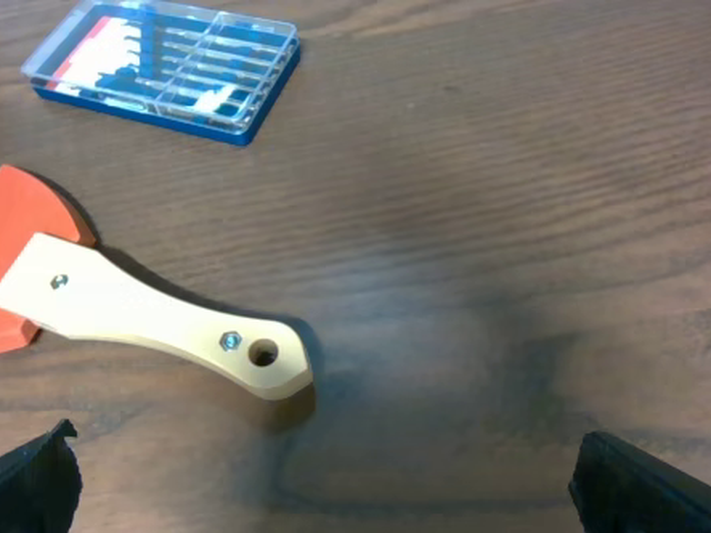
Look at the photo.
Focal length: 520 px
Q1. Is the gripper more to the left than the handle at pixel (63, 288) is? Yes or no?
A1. no

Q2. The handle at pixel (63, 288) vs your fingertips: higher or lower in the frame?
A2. higher

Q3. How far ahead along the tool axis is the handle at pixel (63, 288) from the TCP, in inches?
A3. 4.4

